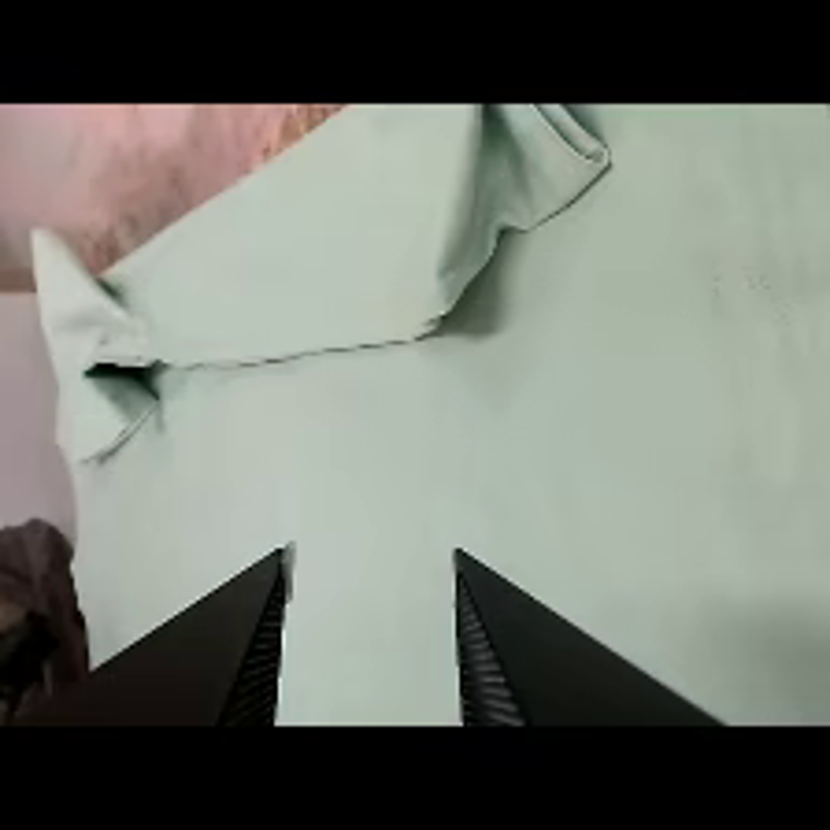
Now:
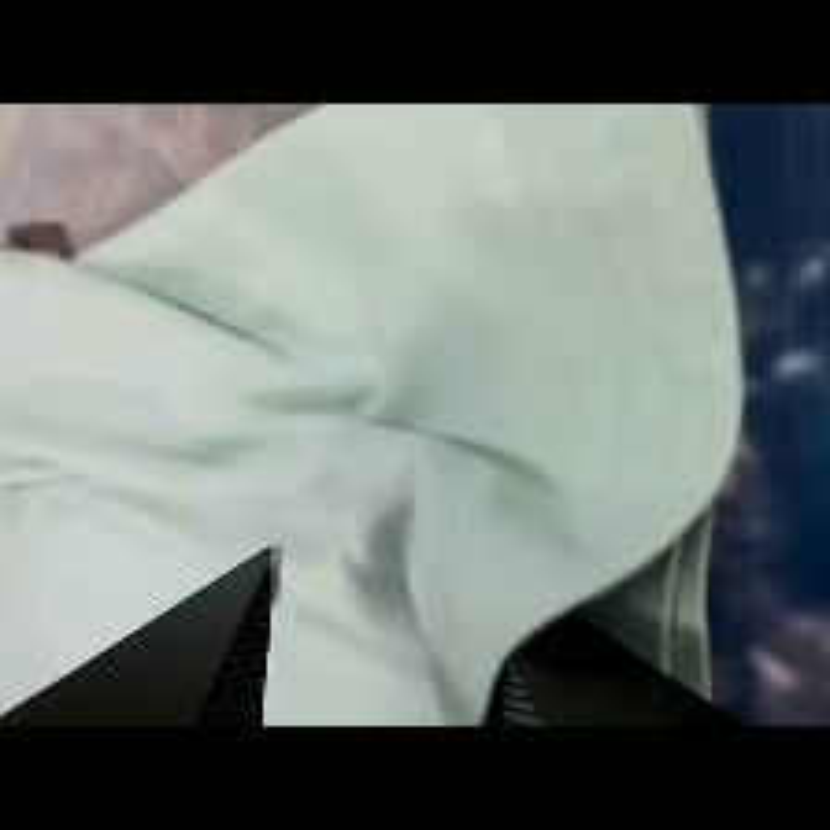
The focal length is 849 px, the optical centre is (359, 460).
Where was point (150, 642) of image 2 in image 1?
on the gripper
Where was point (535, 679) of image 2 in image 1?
on the gripper
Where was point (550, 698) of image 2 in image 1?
on the gripper
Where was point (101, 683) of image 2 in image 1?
on the gripper
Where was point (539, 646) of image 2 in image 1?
on the gripper
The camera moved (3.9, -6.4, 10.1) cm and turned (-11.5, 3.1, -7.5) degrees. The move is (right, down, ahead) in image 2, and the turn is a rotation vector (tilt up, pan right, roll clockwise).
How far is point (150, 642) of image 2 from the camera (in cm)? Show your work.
In image 1: it moves with the camera, so can't triangulate
Estimated depth ≈ 14.2 cm
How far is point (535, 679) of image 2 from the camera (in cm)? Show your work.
In image 1: it moves with the camera, so can't triangulate
Estimated depth ≈ 14.3 cm
